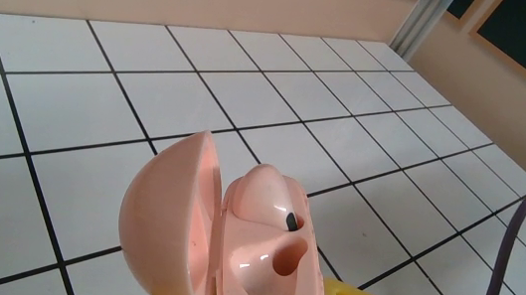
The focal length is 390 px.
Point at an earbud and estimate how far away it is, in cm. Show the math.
Position in the image: (261, 201)
Edges: (262, 223), (276, 168)
Size in the image = sqrt((276 - 262)**2 + (223 - 168)**2) = 57 px
Real size ~ 1.3 cm
Distance from the camera = focal length * real size / size in the image = 390 * 1.3 / 57 = 8.9 cm
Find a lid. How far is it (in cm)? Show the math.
Position in the image: (172, 202)
Edges: (119, 221), (213, 226)
Size in the image = sqrt((213 - 119)**2 + (226 - 221)**2) = 94 px
Real size ~ 1.9 cm
Distance from the camera = focal length * real size / size in the image = 390 * 1.9 / 94 = 7.9 cm
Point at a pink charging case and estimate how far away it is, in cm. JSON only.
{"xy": [194, 255], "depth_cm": 7.1}
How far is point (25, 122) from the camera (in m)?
0.321
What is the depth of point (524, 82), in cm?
68.8
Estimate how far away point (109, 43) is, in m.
0.443
